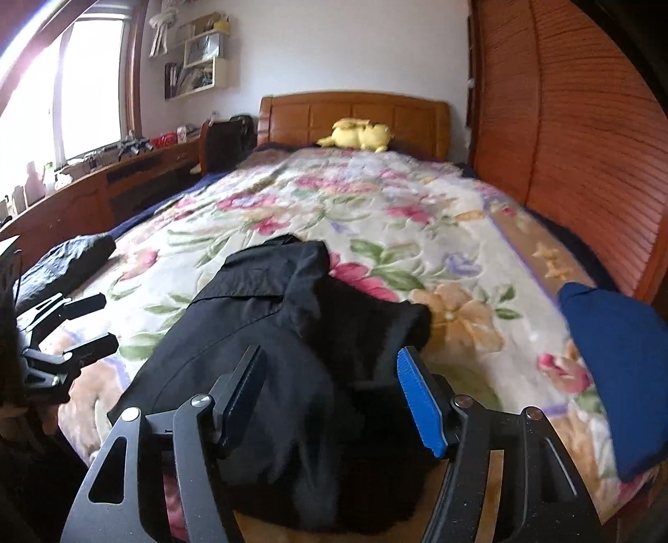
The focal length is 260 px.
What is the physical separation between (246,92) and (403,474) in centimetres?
233.0

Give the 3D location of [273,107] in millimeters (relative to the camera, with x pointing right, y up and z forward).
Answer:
(-440, 1341, 1582)

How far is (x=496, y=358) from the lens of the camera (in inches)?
10.41

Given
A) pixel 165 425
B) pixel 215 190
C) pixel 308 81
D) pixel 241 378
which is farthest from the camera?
pixel 308 81

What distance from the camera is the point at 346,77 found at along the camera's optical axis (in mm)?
1449

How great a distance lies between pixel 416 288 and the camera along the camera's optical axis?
0.385 meters

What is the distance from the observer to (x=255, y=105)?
64.40 inches

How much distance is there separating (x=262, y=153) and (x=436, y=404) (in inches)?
69.41

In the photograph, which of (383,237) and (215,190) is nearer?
(383,237)

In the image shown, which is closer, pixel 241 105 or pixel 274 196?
pixel 274 196

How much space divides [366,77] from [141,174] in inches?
65.82

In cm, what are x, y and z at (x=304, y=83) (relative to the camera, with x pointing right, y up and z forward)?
(-19.9, 152.3, 151.0)

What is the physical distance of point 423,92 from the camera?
4.666 feet

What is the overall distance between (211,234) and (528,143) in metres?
1.208

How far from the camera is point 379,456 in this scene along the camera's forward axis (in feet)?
0.569

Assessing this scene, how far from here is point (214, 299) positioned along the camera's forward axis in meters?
0.204

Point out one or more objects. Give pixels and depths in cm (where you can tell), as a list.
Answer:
- bright window [88, 84]
- panelled orange-brown wooden headboard [355, 111]: 153.3 cm
- white wall shelf [201, 59]
- cream floral quilted bedspread [376, 217]: 63.5 cm
- yellow plush toy [359, 135]: 140.5 cm

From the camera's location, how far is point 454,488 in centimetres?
4.0
